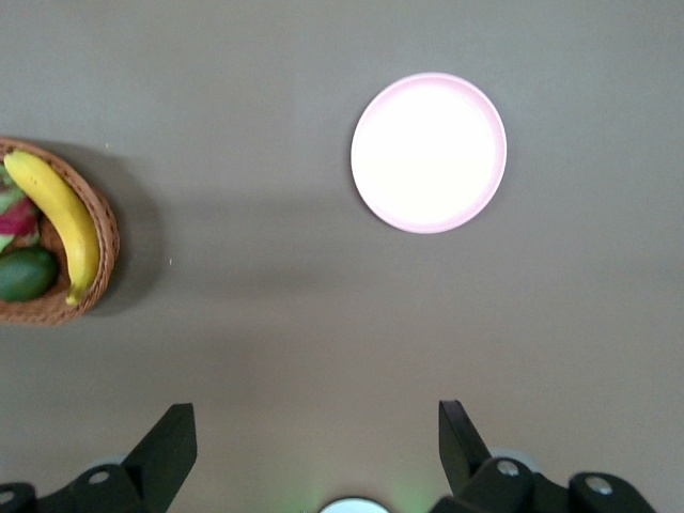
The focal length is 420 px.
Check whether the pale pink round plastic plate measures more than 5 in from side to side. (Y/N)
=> Y
